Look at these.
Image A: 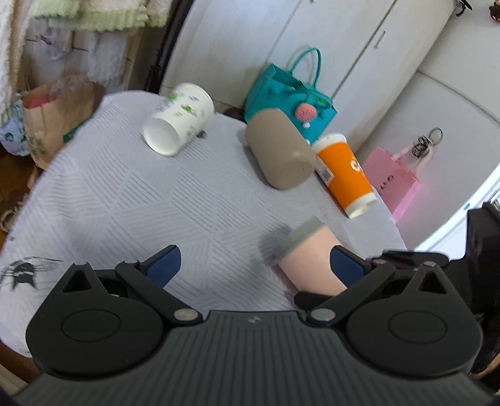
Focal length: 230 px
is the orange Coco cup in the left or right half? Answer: right
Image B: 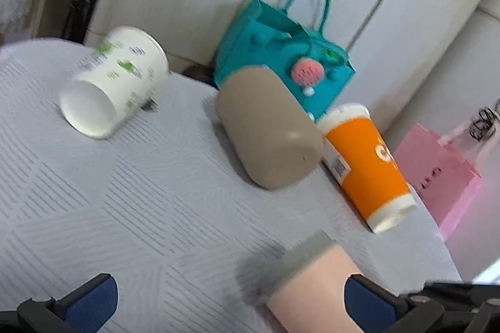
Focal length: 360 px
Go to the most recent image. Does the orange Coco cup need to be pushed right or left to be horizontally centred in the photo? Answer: left
